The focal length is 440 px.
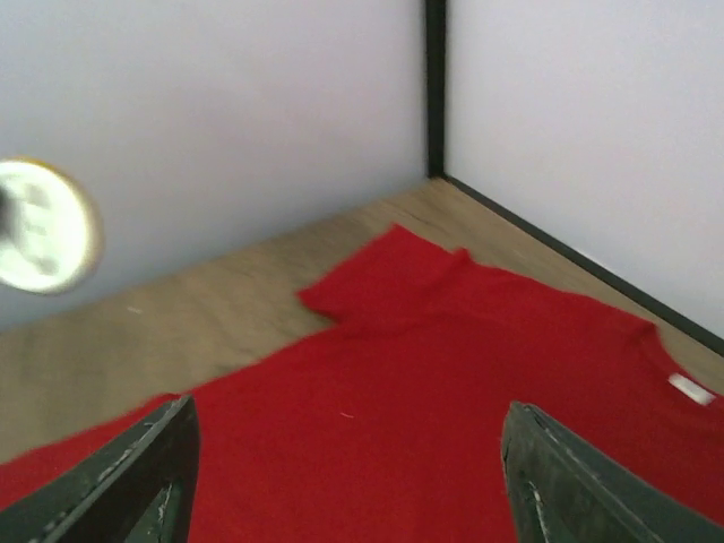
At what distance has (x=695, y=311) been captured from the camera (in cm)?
46.0

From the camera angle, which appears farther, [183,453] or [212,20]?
[212,20]

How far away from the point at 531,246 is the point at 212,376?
0.418 m

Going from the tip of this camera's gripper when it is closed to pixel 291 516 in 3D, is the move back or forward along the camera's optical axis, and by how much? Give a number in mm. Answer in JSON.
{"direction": "forward", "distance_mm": 242}

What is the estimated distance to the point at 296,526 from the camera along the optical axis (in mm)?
331

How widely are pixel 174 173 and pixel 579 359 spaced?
54.5cm

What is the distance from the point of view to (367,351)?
1.507ft

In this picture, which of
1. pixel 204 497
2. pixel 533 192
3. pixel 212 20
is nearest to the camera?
pixel 204 497

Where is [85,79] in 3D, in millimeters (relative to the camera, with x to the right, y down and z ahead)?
(-316, -221, 504)

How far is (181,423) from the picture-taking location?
0.084 metres

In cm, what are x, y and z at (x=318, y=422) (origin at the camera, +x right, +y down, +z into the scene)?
(-3.7, 13.7, 39.9)

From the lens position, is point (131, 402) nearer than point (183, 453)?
No

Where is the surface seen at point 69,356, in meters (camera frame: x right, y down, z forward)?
(-0.333, 0.098, 0.502)

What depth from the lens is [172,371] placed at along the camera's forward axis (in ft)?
1.535

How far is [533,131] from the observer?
1.879ft

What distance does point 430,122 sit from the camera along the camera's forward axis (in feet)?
2.419

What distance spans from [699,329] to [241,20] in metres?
0.632

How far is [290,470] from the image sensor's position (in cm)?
36.7

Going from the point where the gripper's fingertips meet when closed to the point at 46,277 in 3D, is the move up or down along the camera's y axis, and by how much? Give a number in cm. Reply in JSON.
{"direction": "up", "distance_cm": 3.2}

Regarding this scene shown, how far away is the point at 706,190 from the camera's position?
0.408m

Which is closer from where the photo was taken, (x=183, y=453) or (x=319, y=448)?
(x=183, y=453)

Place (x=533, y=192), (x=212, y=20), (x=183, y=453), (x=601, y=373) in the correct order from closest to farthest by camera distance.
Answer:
(x=183, y=453) < (x=601, y=373) < (x=212, y=20) < (x=533, y=192)

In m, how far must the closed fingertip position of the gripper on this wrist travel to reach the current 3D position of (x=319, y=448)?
0.309

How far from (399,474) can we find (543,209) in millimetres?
416

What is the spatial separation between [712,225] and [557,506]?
46.4 cm

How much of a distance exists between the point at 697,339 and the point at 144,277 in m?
0.703

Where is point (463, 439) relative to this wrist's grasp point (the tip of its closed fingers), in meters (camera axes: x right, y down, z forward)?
(0.086, 0.107, 0.275)
